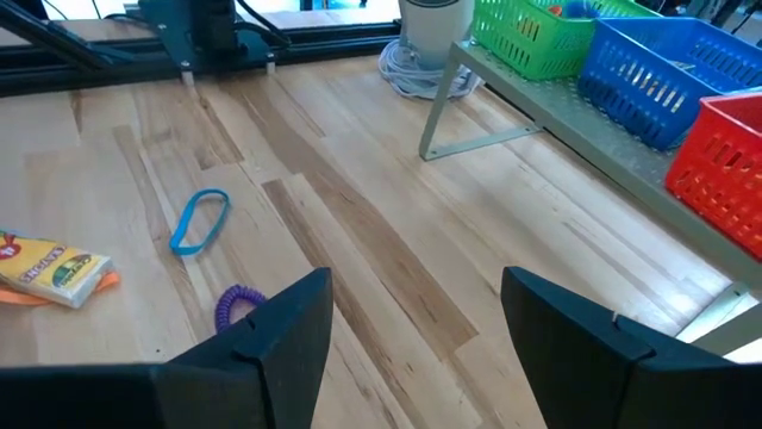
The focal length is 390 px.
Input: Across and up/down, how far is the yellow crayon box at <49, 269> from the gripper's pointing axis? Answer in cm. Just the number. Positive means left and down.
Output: [24.5, 7.2]
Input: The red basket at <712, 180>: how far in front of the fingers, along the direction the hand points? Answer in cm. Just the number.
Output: 12.3
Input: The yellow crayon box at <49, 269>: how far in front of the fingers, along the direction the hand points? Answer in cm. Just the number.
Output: 13.5
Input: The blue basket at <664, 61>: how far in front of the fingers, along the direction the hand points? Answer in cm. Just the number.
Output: 18.6
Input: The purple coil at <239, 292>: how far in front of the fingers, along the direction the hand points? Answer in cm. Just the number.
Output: 15.2
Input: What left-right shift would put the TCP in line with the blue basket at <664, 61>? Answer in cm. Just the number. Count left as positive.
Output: -17.8
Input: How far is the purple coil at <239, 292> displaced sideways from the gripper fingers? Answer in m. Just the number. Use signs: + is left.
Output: 0.123
